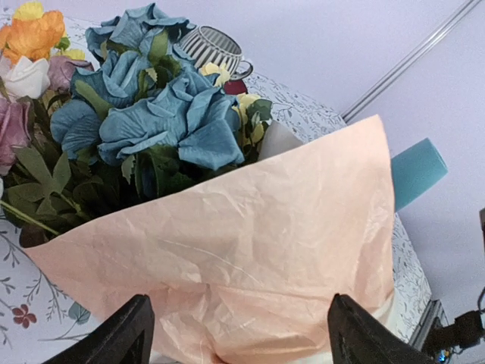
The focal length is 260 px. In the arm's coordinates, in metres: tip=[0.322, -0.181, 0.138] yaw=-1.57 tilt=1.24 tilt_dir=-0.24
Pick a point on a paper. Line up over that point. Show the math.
Paper: pixel (241, 258)
Where the gripper would land: (164, 328)
Offset right in the image ~ 0.026 m
Offset up in the image ~ 0.043 m
Image right, in the arm's axes = (cos(yaw), sin(yaw)) = (cos(-1.57), sin(-1.57)) = (0.001, -1.000)
Image up, in the arm's axes = (-sin(yaw), cos(yaw)) = (1.000, 0.001)
Move = offset right * image right + offset up * image up = 0.026 * (0.001, -1.000) + 0.043 * (1.000, 0.001) = (0.043, -0.026) m
Goal = tip + move = (0.322, -0.181) + (0.043, -0.026) = (0.365, -0.207) m
Length of the move = sqrt(0.043**2 + (-0.026)**2) = 0.050 m
Lined up to begin with (within 0.02 m)? 0.050 >= 0.02, so no
